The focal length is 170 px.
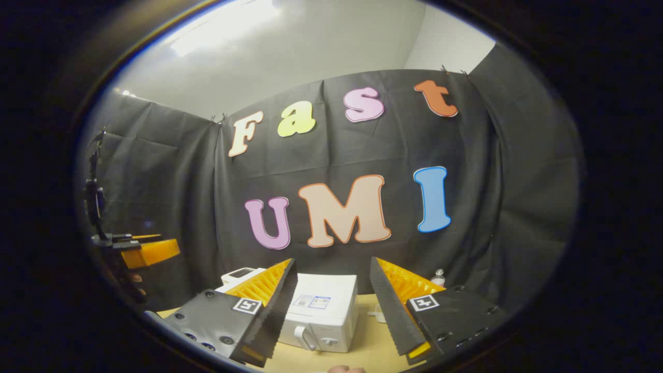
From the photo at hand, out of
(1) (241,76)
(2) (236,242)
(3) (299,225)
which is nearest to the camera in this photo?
(3) (299,225)

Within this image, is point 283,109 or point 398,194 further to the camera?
point 283,109

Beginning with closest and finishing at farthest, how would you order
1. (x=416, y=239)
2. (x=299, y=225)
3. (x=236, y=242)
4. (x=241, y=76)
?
1. (x=416, y=239)
2. (x=299, y=225)
3. (x=236, y=242)
4. (x=241, y=76)

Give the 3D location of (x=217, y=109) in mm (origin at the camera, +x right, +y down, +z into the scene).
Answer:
(-1085, -861, 1115)

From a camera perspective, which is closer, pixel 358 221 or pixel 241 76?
pixel 358 221

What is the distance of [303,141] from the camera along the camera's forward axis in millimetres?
771

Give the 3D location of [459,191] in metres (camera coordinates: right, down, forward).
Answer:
(0.559, 0.010, 0.580)

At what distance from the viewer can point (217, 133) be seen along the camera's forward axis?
99.6cm

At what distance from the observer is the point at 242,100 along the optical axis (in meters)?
1.157

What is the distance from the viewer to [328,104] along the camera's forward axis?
2.475ft

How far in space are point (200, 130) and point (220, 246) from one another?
968 millimetres

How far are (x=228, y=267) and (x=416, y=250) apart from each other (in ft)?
3.894

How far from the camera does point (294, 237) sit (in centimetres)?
75.4

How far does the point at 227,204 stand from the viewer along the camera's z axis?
0.900 m

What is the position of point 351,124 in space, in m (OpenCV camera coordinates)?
(0.087, -0.344, 0.715)

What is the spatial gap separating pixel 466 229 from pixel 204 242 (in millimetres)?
1469

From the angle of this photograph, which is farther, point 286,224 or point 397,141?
point 286,224

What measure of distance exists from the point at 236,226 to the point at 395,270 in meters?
1.002

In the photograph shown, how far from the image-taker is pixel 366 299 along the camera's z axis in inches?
23.75

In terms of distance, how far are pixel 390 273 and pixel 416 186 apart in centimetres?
60.5

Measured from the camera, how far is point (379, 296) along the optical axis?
10.4cm

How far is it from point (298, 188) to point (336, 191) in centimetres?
18.2

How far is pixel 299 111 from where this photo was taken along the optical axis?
2.603 feet
